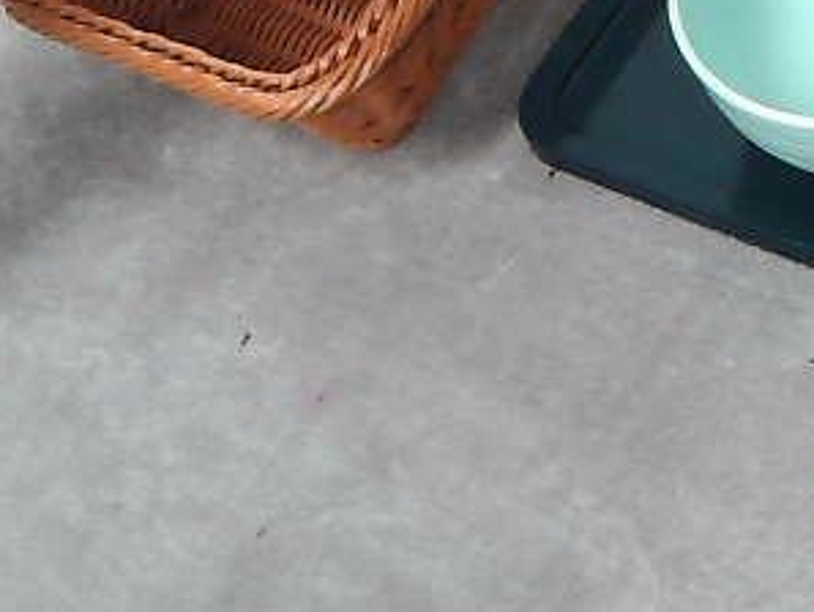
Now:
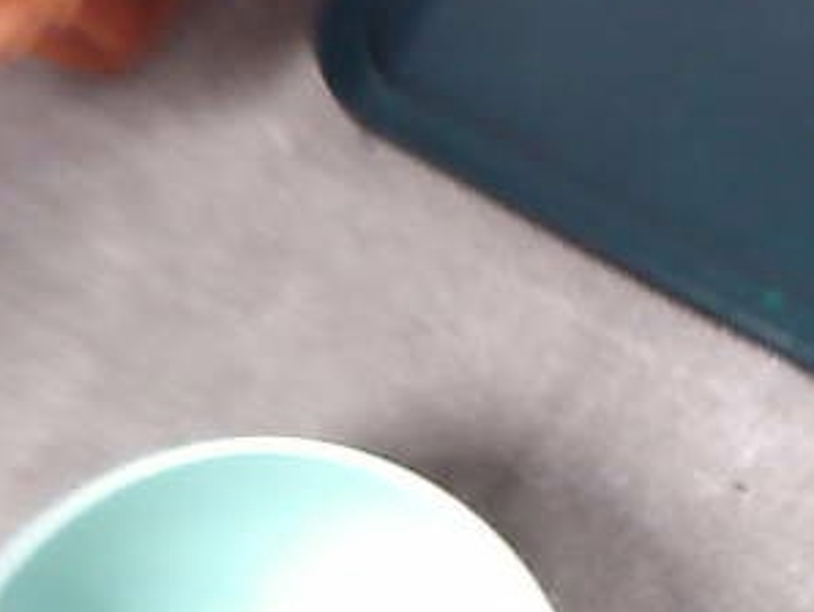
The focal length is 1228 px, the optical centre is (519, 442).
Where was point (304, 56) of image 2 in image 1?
[510, 123]
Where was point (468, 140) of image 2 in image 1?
[620, 159]
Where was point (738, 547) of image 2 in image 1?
[811, 398]
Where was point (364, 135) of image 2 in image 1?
[550, 167]
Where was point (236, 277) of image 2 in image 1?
[463, 262]
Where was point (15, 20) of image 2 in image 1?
[334, 87]
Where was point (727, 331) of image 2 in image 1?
[801, 263]
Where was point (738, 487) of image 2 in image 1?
[811, 360]
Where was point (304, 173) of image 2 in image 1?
[510, 195]
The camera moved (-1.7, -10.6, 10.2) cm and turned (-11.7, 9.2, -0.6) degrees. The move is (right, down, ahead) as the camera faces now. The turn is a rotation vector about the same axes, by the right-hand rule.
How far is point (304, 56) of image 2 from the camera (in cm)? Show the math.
Same point in image 1: (510, 123)
Lens distortion: small
Without the rotation = (510, 123) rotated by (11.7, -9.2, 0.6) degrees = (306, -173)
Parallax in y = -173 − 56 = -229 px
Pixels from centre = -173 − 442 = -615 px
Depth = (focal length × move down − pixels from centre × move ahead) ÷ parallax = (1228 × (-10.6) − (-615) × 10.2) ÷ (-229) = (-13016.8 − (-6273)) ÷ (-229) = -6743.8 ÷ (-229) = 29.4 cm
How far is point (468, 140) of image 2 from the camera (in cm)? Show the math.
Same point in image 1: (620, 159)
Lens distortion: small
Without the rotation = (620, 159) rotated by (11.7, -9.2, 0.6) degrees = (426, -122)
Parallax in y = -122 − 140 = -262 px
Pixels from centre = -122 − 442 = -564 px
Depth = (focal length × move down − pixels from centre × move ahead) ÷ parallax = (1228 × (-10.6) − (-564) × 10.2) ÷ (-262) = (-13016.8 − (-5752.8)) ÷ (-262) = -7264 ÷ (-262) = 27.7 cm
